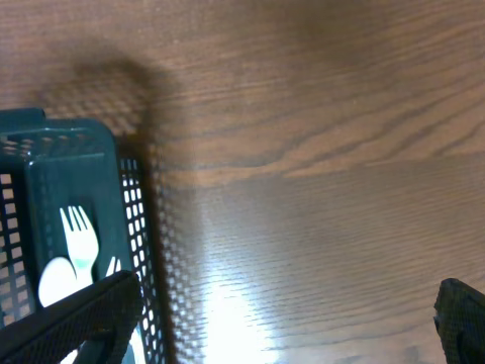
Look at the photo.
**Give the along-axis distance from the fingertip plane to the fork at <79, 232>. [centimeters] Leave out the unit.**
16.7

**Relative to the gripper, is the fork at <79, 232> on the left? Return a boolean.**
True

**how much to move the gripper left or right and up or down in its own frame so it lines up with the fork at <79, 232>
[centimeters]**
left by 18.2, then down by 8.8

